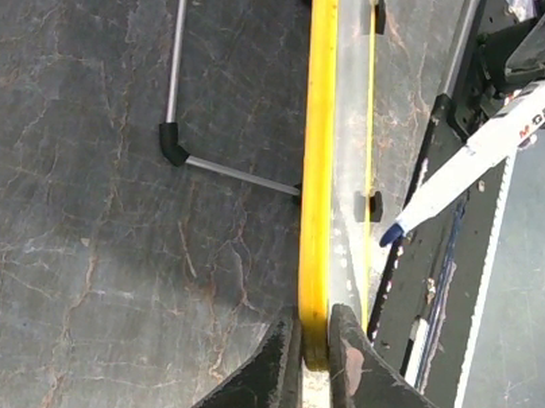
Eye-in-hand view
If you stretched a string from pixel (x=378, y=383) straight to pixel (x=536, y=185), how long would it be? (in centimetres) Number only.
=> 61.0
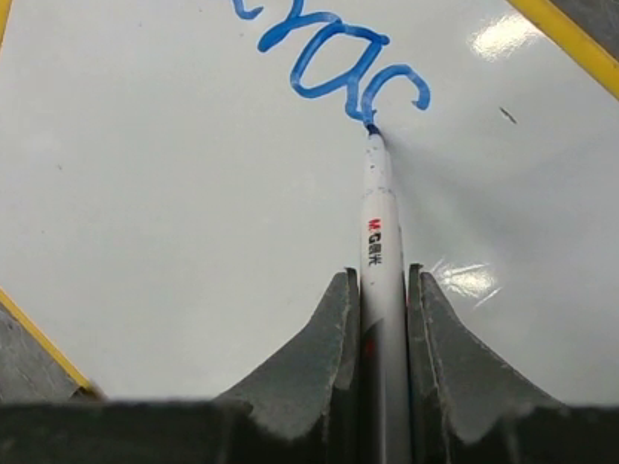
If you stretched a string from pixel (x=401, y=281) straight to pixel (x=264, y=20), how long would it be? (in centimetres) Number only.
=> 9.6
